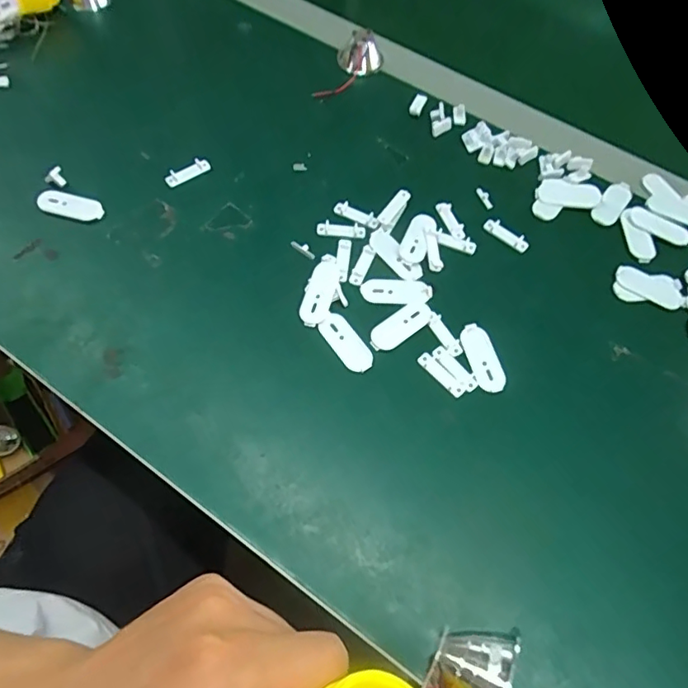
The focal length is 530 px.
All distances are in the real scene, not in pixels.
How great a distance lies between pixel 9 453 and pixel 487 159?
78.2 cm

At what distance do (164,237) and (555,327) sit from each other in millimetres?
296

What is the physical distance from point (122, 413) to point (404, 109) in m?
0.353

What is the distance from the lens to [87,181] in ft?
1.361

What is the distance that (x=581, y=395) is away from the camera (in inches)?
13.85

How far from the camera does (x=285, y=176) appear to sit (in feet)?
1.436

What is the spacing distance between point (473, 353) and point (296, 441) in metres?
0.134

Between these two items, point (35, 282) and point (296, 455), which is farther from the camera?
point (35, 282)

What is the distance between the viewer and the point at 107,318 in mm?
364

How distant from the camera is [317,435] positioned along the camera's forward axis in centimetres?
33.2

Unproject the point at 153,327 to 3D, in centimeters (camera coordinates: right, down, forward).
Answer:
(-13.1, -1.1, 36.2)

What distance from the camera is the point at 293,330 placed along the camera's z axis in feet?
1.202

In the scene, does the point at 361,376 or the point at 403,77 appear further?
the point at 403,77

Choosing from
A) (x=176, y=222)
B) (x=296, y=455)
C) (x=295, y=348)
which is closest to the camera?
(x=296, y=455)

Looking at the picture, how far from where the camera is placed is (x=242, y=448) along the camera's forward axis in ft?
1.068

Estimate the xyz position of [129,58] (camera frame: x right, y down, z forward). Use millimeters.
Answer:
(-196, -261, 483)

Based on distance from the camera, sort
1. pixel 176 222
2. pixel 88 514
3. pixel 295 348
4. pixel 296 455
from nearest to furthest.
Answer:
pixel 296 455 → pixel 295 348 → pixel 176 222 → pixel 88 514

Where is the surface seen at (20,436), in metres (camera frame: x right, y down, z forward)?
(-0.495, 0.142, 0.806)

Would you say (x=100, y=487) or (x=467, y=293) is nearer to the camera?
(x=467, y=293)

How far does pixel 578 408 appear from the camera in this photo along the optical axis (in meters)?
0.348

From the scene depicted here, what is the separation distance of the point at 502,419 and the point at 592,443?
58mm

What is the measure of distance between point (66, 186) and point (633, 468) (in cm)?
45.3

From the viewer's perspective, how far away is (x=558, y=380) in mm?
356
